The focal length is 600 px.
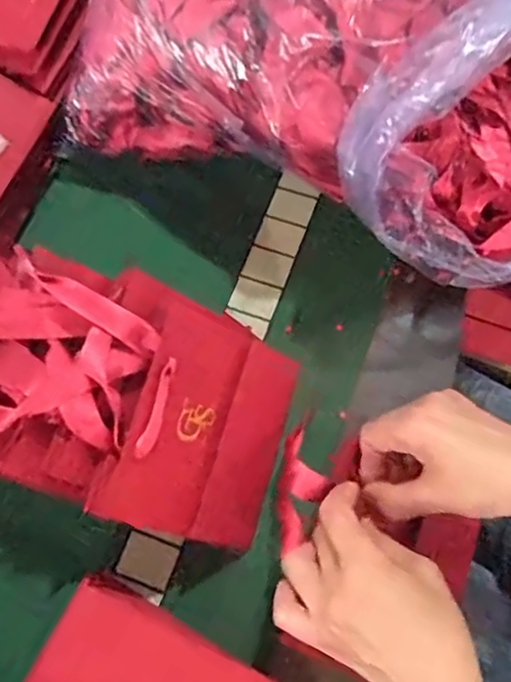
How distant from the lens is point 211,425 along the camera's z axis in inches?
16.65

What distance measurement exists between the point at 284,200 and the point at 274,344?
0.136m

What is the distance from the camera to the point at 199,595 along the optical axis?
0.457m

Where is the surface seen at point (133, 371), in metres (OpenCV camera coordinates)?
(-0.076, 0.018, 0.386)

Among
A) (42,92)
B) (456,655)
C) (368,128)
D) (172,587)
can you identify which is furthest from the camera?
(42,92)

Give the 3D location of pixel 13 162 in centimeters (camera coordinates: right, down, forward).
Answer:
(-19.5, -14.5, 49.0)

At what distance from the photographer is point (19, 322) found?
0.406 metres

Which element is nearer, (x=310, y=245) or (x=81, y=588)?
(x=81, y=588)

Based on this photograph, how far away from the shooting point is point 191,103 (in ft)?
1.553

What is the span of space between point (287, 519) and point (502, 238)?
0.868 ft

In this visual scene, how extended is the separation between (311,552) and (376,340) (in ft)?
0.612

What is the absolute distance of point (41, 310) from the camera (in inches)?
15.78

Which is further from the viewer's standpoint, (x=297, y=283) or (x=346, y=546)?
(x=297, y=283)

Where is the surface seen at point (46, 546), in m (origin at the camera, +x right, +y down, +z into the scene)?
(-0.153, 0.150, 0.471)

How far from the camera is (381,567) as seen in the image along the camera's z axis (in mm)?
349

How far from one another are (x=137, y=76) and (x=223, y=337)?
0.223 m

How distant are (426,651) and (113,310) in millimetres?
267

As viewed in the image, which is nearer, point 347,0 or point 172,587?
point 347,0

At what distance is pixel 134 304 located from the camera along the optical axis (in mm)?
397

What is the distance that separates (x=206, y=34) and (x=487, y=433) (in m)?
0.334

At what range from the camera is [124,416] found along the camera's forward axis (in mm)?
381

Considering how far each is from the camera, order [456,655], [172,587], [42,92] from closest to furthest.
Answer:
[456,655] < [172,587] < [42,92]

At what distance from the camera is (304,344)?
0.500m
